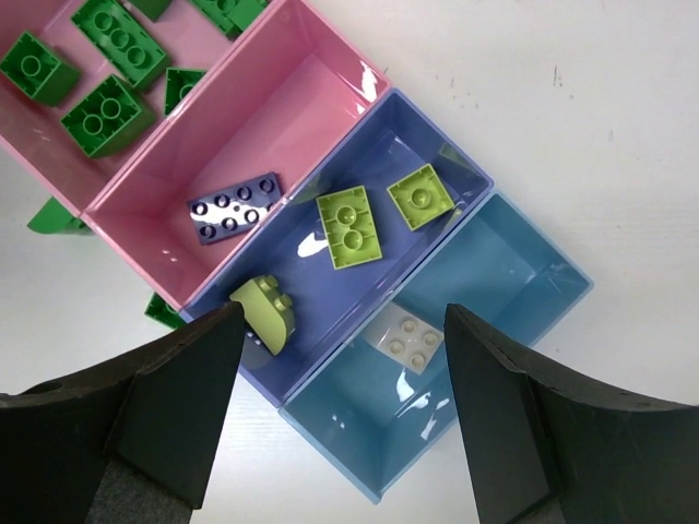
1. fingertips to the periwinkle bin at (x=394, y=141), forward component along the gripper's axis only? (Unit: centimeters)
Around 16.4 centimeters.
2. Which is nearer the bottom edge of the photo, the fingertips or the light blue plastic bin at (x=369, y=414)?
The light blue plastic bin at (x=369, y=414).
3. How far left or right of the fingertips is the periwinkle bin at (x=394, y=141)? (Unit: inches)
1.1 inches right.
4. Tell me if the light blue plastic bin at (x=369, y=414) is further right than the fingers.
Yes.
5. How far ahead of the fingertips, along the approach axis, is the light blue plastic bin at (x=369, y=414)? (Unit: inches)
Around 1.0 inches.
